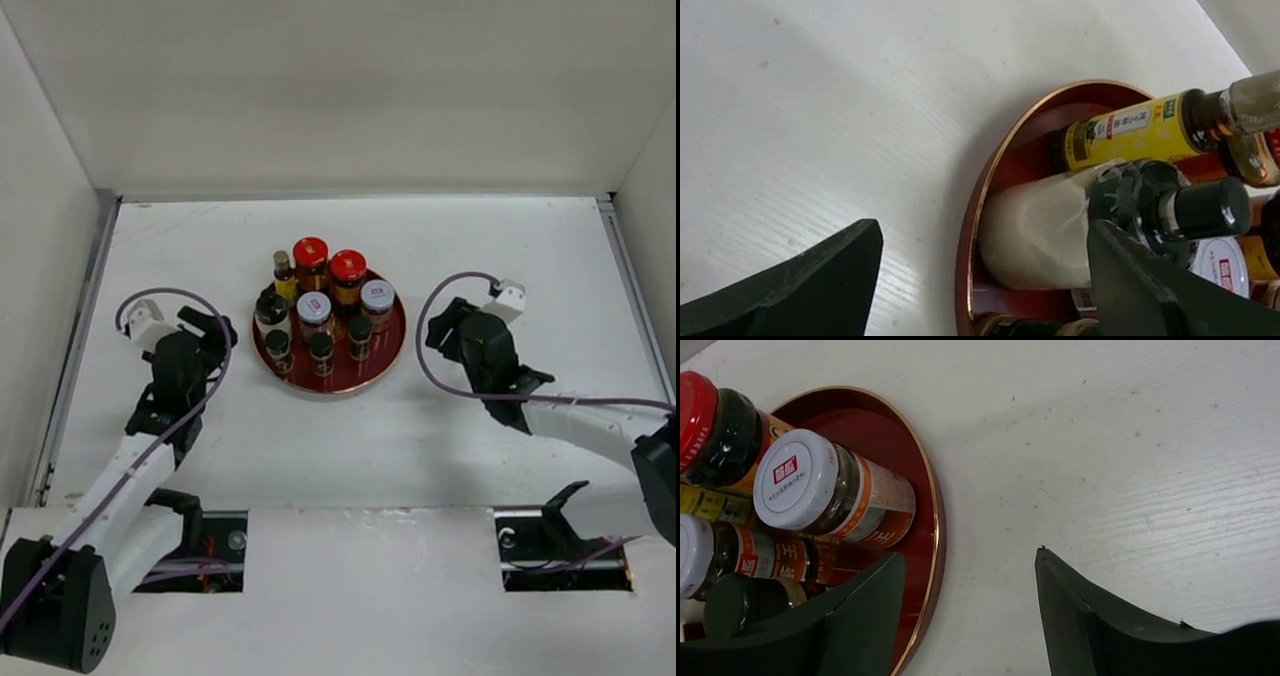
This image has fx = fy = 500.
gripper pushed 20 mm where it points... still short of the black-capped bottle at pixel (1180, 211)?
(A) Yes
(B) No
(A) Yes
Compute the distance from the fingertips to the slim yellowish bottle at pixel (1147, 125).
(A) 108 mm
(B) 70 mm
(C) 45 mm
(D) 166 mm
(D) 166 mm
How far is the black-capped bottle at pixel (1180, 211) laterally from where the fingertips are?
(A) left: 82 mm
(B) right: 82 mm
(B) right: 82 mm
